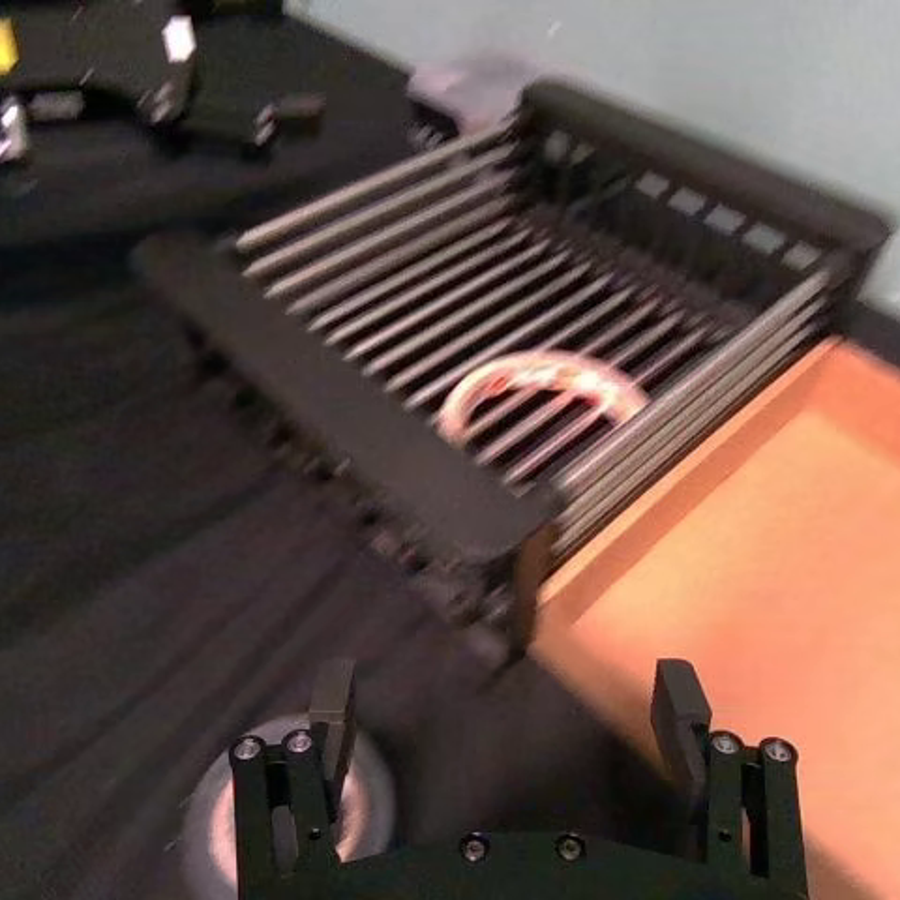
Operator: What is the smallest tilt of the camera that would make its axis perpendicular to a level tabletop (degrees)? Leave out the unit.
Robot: 43
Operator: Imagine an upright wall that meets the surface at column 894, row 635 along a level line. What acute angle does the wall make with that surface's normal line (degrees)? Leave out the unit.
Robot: 1
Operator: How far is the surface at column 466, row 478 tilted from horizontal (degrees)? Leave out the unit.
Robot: 1
